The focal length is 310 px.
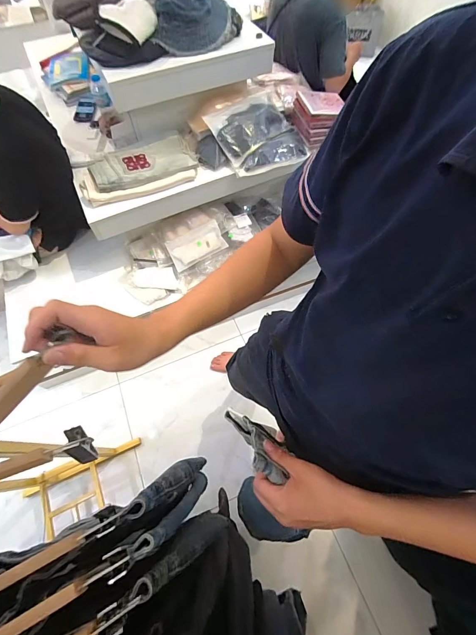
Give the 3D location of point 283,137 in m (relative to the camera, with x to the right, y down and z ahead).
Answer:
(0.182, -0.726, 1.192)

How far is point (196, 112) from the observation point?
4.019 feet

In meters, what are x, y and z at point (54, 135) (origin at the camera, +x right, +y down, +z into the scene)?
(-0.678, -0.679, 1.088)

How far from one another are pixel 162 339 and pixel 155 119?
1204mm

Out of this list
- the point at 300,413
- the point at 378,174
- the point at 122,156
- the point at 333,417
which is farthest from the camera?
the point at 122,156

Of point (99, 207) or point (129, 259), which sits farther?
point (129, 259)

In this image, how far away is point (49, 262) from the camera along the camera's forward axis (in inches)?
51.78

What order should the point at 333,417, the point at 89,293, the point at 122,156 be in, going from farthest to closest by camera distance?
the point at 89,293 → the point at 122,156 → the point at 333,417

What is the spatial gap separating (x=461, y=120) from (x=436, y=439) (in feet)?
0.81

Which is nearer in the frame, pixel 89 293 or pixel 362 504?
pixel 362 504

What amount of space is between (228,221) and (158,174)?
1.105ft

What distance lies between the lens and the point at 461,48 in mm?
197

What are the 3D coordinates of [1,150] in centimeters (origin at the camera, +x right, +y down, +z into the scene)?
(-77.5, -55.0, 96.4)

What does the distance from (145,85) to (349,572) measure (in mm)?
1801

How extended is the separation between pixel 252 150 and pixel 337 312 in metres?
1.04

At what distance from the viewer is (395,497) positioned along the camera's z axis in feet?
1.27

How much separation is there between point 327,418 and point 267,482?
0.396 ft

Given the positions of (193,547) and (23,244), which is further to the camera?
(23,244)

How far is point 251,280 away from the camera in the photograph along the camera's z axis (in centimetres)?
42.4

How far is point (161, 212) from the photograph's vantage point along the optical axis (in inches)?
46.48

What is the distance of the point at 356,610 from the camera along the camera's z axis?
1.08 meters

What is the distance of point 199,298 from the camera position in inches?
15.54

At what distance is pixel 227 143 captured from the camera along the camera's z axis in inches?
44.79
